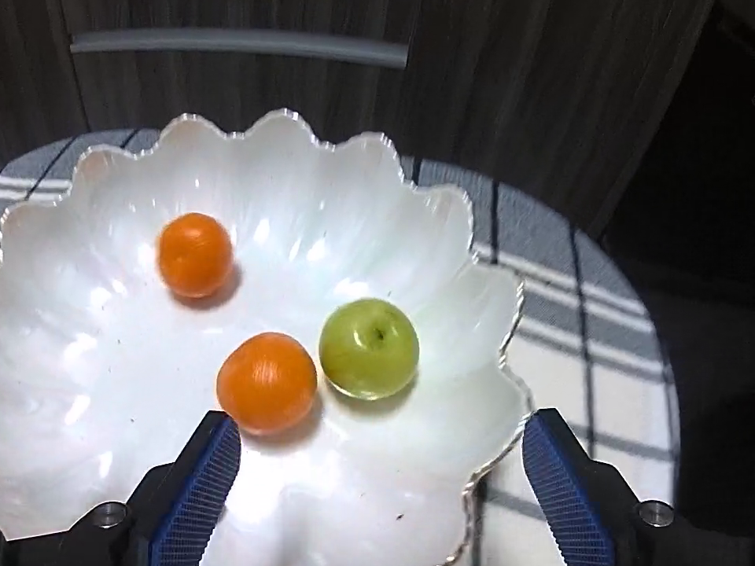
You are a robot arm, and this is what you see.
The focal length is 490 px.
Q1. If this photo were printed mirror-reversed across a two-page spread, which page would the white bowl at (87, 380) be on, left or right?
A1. right

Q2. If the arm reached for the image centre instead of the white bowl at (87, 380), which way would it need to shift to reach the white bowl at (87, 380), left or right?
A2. left

